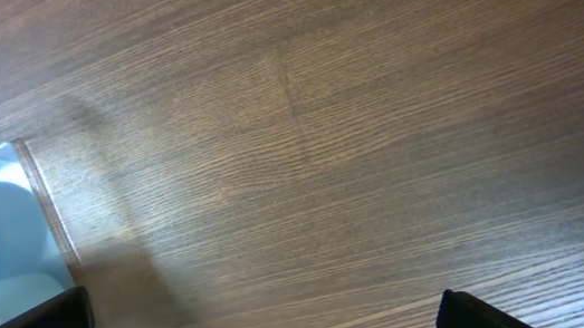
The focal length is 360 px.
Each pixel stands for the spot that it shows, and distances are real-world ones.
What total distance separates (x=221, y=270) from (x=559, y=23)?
0.316 m

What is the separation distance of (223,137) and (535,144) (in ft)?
0.772

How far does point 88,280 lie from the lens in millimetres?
303

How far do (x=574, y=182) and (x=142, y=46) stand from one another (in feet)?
1.149

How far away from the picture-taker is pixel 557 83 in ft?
0.895

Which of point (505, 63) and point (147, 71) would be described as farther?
point (147, 71)

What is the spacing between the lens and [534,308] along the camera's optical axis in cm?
27.4

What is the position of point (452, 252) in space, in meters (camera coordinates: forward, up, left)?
(0.279, -0.068, -0.122)

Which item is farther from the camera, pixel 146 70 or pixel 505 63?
pixel 146 70

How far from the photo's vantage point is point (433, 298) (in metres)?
0.280

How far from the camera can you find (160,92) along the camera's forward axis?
29.7 centimetres

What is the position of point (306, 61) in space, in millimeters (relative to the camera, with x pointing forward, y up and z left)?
(287, 80, -11)

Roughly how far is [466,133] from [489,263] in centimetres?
10.0

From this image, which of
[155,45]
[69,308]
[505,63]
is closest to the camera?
[69,308]

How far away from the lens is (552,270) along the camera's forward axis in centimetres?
27.3

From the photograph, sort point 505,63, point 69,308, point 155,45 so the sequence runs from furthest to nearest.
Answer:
point 155,45 > point 505,63 > point 69,308

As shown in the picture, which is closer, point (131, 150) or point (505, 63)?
point (505, 63)

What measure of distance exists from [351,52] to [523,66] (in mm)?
125

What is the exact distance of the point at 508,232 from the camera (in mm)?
276

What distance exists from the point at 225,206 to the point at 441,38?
21.2 centimetres

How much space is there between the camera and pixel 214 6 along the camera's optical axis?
293 mm

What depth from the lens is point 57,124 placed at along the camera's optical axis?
0.304 meters

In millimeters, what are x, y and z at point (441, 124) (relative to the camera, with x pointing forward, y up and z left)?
(279, 30, -112)
